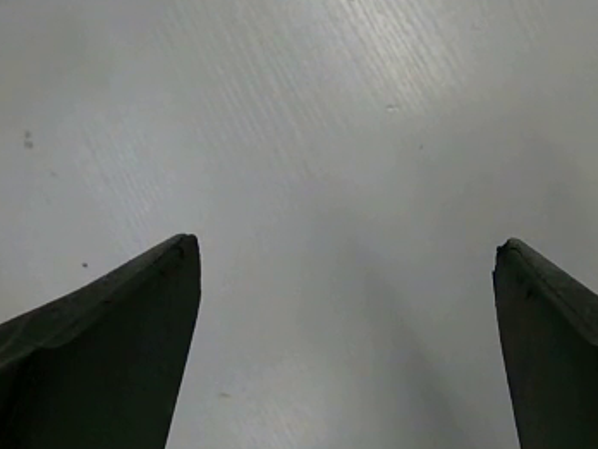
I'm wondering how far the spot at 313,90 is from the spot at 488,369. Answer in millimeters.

Best guess: 160 millimeters.

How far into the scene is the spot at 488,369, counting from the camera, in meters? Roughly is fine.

That's 0.33 meters.

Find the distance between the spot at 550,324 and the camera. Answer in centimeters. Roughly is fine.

Around 10 centimeters.

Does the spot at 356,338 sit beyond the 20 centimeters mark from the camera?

Yes

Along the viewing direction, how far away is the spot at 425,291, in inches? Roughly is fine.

Approximately 13 inches.

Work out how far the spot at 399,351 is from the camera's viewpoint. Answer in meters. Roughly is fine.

It's about 0.34 meters away.

